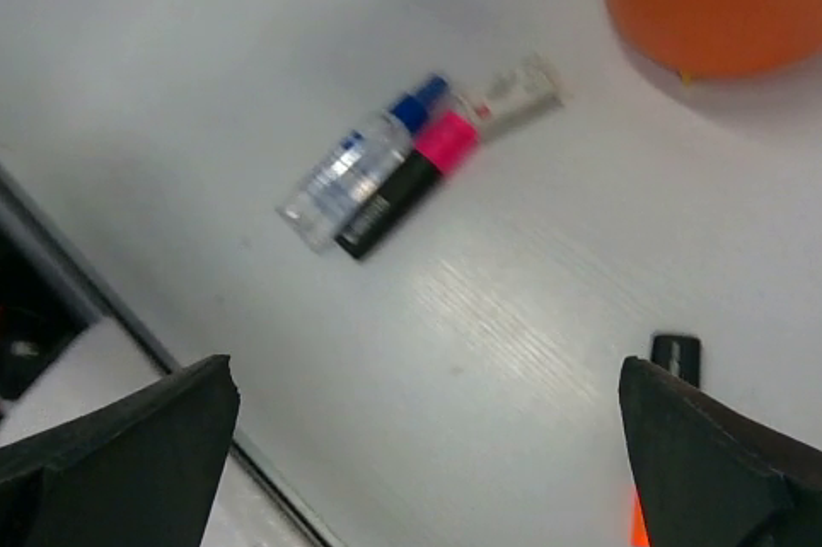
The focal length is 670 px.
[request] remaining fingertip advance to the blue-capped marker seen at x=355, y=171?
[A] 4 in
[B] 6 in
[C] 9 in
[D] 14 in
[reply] [C]
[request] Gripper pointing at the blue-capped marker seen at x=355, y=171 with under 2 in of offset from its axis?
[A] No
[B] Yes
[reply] [A]
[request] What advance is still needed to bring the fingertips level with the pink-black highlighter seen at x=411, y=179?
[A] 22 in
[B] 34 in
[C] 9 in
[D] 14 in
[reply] [C]
